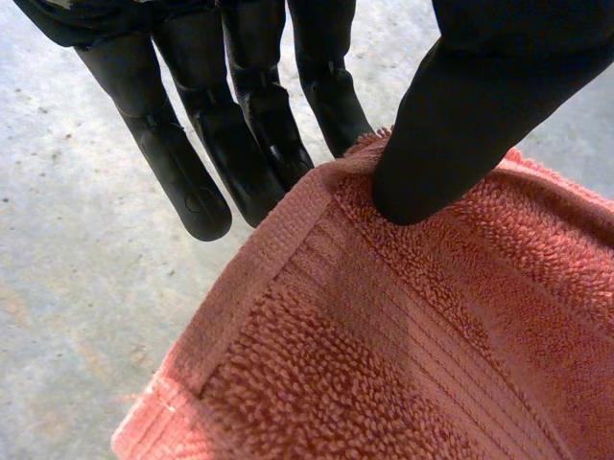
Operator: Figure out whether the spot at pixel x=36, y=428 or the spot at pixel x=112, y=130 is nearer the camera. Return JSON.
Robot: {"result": "spot at pixel x=36, y=428"}
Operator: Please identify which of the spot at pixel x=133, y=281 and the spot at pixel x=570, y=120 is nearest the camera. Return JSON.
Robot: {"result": "spot at pixel x=133, y=281"}
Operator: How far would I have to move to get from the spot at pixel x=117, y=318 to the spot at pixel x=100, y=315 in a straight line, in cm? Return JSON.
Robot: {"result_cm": 2.6}
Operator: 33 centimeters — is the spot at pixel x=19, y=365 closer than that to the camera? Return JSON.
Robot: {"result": false}
